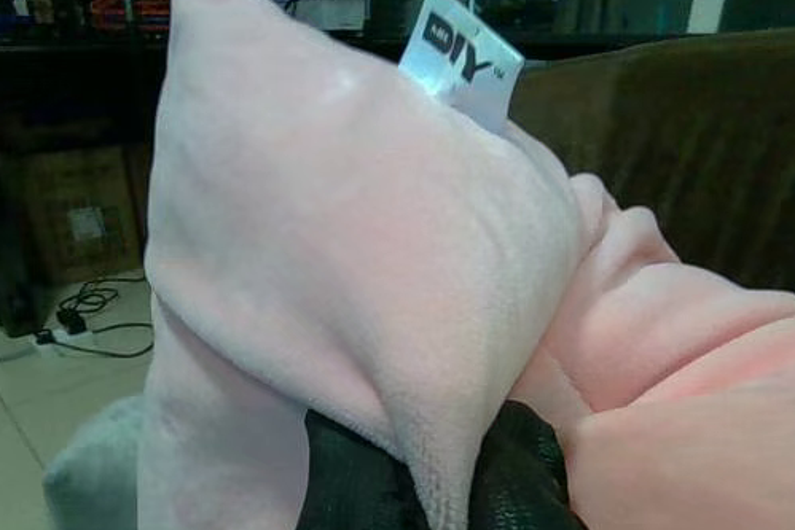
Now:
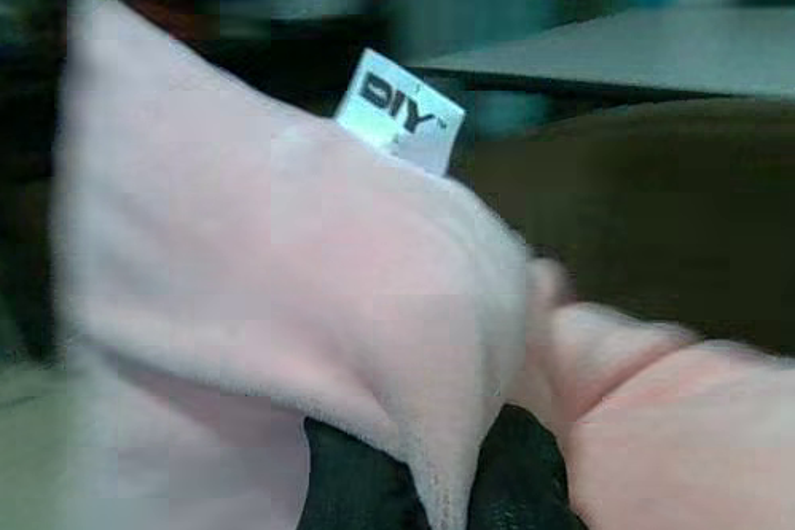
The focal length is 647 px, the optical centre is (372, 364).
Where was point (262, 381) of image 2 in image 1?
moved
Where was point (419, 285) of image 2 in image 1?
moved
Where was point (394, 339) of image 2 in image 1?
moved
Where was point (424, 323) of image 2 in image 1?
moved
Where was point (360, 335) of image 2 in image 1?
moved
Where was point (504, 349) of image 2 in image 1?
moved
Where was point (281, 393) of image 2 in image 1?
moved
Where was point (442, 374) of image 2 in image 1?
moved
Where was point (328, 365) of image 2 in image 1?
moved
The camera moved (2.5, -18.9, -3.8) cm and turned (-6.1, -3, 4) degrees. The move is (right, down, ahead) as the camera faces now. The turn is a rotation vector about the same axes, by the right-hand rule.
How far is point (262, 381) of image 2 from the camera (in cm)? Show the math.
Match in image 1: it moved, so can't triangulate
Depth by eye ≈ 9.1 cm
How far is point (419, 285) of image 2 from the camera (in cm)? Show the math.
Match in image 1: it moved, so can't triangulate
Depth by eye ≈ 7.9 cm
